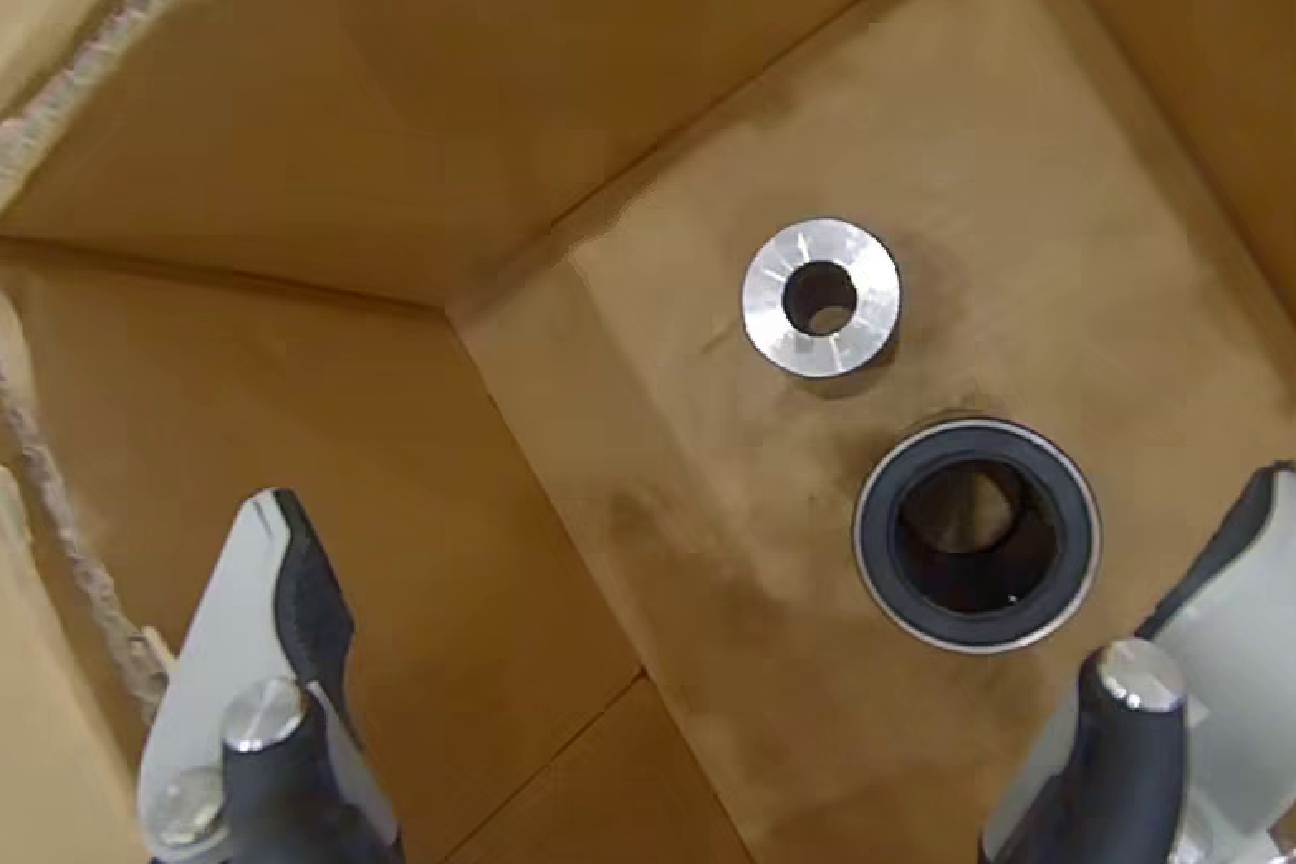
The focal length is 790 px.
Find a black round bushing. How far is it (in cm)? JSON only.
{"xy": [980, 525], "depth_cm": 22.3}
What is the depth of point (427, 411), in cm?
22.6
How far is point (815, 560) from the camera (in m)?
0.24
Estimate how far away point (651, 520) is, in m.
0.26
